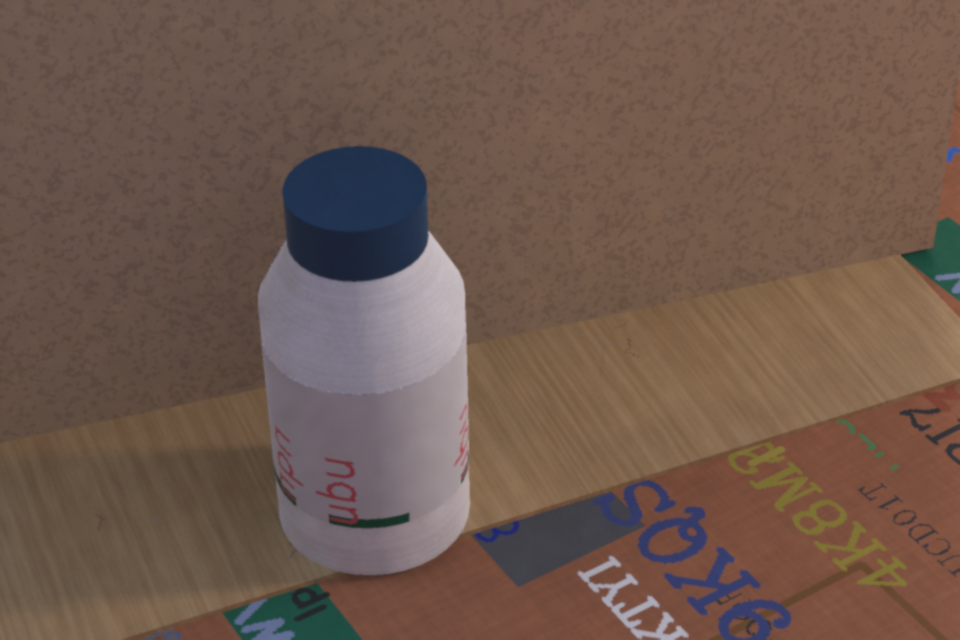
Q: How far is the bottle at (365, 367) from where the picture was taken?
A: 28.4 centimetres B: 17.8 centimetres C: 45.3 centimetres
A: C
Q: What is the depth value of pixel (67, 77)?
A: 47.1 centimetres B: 13.0 centimetres C: 24.7 centimetres D: 89.9 centimetres
A: A
Q: What's the camera's distance to pixel (54, 223)?
A: 99.7 centimetres B: 49.4 centimetres C: 24.4 centimetres D: 201.3 centimetres
A: B
